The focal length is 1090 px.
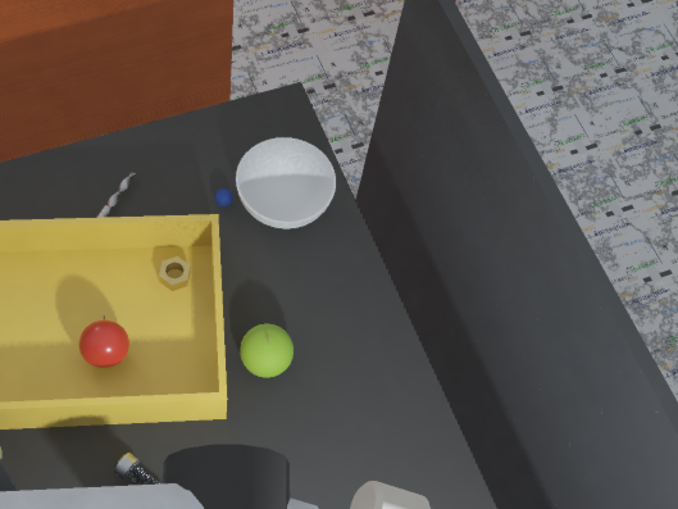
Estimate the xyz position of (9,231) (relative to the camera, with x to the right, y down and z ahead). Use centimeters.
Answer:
(-43.4, -3.0, 142.1)

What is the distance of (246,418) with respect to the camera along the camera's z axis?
4.608 feet

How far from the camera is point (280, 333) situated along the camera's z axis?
4.591ft

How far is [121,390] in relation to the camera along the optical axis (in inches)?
55.10

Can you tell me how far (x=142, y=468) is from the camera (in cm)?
135.9

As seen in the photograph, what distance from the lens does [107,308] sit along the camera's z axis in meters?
1.45

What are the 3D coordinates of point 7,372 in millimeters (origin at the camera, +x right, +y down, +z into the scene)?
(-429, 152, 1393)

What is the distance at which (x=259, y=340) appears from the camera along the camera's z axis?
138.8 cm

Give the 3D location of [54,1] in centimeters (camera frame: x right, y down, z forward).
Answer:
(-46.8, -41.5, 177.3)

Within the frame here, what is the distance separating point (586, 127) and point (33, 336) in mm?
1438

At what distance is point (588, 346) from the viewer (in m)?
1.37

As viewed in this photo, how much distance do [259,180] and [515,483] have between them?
0.64 meters

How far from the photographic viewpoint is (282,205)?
5.087 ft

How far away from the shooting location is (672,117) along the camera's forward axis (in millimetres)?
2468

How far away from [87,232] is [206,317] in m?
0.20
